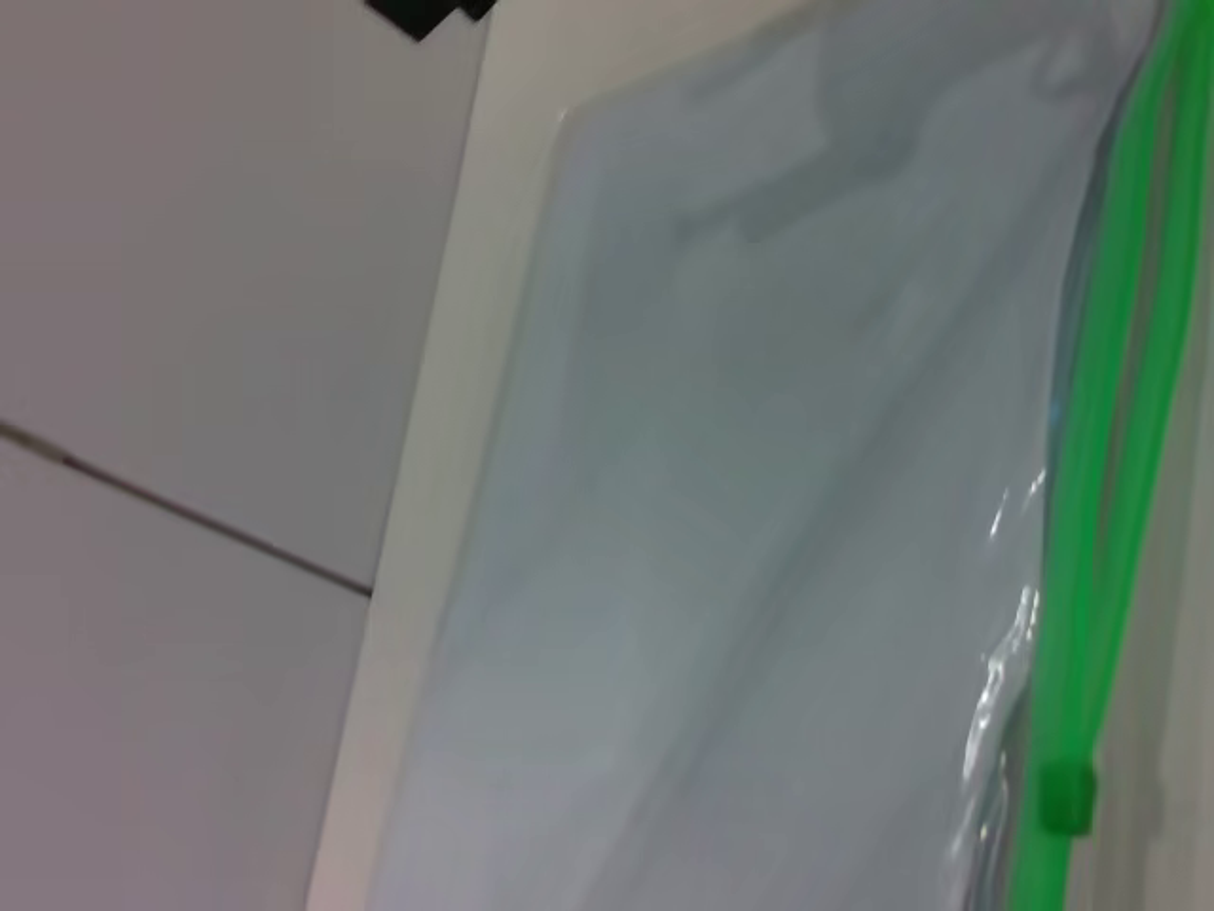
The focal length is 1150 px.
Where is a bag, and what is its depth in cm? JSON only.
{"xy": [759, 494], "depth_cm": 31.1}
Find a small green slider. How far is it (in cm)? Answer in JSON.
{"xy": [1066, 799], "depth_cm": 22.4}
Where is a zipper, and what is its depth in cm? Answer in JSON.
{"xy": [1091, 515], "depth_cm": 24.5}
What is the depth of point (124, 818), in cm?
33.5
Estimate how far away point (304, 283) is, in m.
0.429
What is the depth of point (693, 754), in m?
0.289
